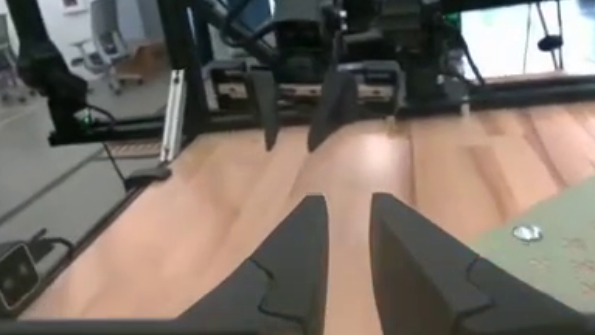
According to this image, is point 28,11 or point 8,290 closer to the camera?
point 8,290

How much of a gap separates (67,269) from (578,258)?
459 mm

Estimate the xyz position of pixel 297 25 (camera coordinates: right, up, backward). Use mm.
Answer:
(0, 133, -462)

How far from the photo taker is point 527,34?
1292mm

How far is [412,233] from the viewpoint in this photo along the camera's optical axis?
0.280ft

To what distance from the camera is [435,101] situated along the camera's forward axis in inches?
28.53

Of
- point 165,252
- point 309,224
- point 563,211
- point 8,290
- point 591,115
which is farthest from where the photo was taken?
point 591,115

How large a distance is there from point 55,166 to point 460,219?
3.301 metres

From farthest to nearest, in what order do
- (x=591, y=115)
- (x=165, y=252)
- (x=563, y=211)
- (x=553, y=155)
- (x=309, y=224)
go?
(x=591, y=115)
(x=553, y=155)
(x=165, y=252)
(x=563, y=211)
(x=309, y=224)

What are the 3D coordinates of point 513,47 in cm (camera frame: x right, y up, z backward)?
(56.7, 31.6, -129.4)

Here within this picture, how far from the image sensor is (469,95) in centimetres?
73.1

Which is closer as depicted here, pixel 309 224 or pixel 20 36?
pixel 309 224

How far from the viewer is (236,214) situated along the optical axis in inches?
21.31

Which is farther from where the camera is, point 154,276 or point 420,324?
point 154,276

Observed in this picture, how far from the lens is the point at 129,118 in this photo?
2.860 feet

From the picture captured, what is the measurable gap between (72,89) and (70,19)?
430.8 centimetres

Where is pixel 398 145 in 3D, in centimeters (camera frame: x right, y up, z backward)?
(13.0, 3.0, -64.9)

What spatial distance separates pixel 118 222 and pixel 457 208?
1.187 feet

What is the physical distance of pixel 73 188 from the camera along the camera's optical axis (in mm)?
2887

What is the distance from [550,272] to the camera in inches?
5.86

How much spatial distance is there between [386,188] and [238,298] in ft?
1.617

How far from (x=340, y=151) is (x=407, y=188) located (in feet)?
0.461

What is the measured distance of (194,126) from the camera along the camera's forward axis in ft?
2.612
